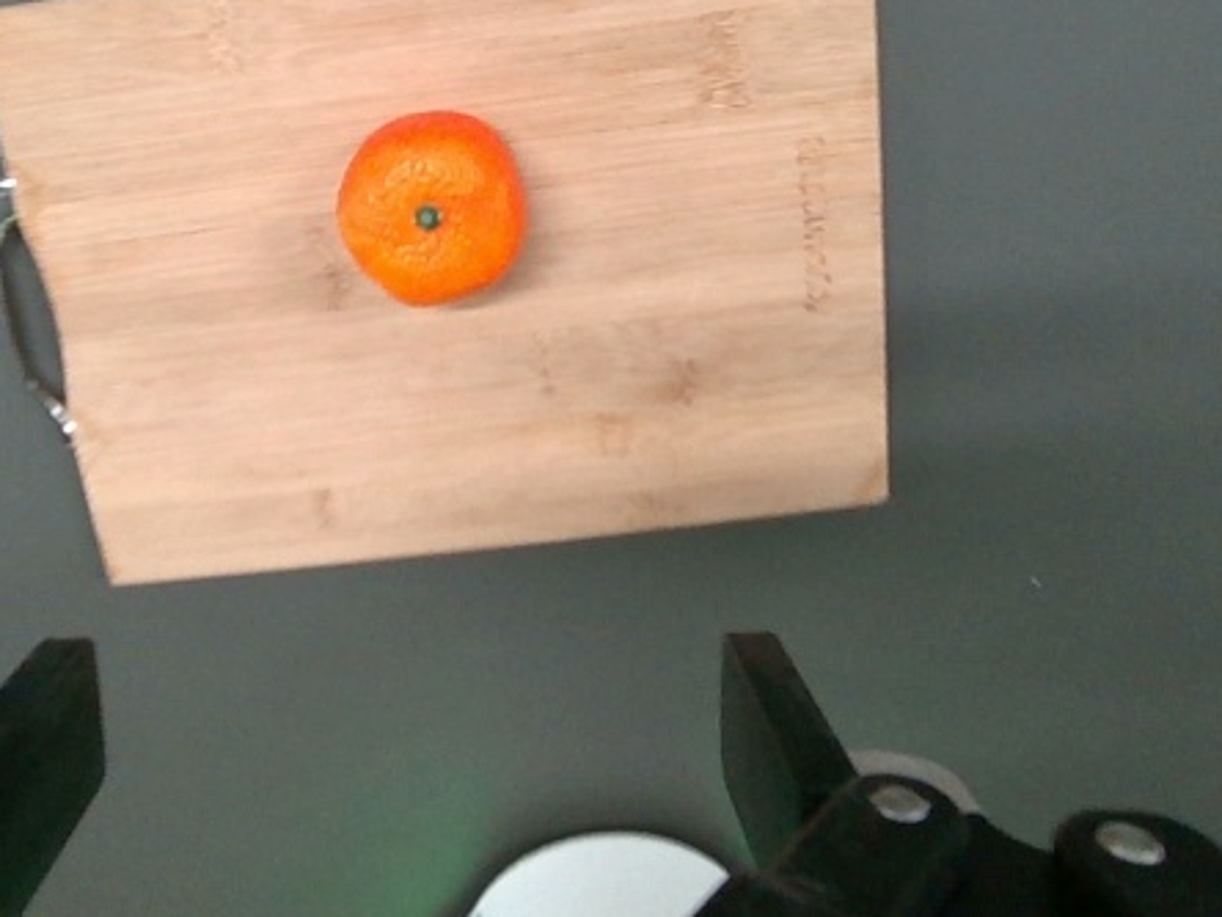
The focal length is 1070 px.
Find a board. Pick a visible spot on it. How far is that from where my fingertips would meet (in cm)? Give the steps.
Where the fingertips would meet: pixel (414, 704), depth ≈ 16.4 cm
Board: pixel (672, 370), depth ≈ 42.7 cm
Forward = object depth − fingertip depth = 42.7 − 16.4 = 26.3 cm
Right of the fingertips ≈ 8.7 cm
Down from the fingertips ≈ -3.5 cm
Distance = √(forward² + right² + down²) = √(26.3² + 8.7² + (-3.5)²) = 27.9 cm
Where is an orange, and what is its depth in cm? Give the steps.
Pixel: (433, 207)
Edge pixels: (342, 236), (519, 177)
Apparent size = √((519 − 342)² + (236 − 177)²) = 187 px
True size ≈ 6.4 cm
Depth = focal length × true size ÷ apparent size = 1070 × 6.4 ÷ 187 = 36.6 cm
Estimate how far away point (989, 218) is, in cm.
42.1
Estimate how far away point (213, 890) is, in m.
0.510
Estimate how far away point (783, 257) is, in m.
0.414
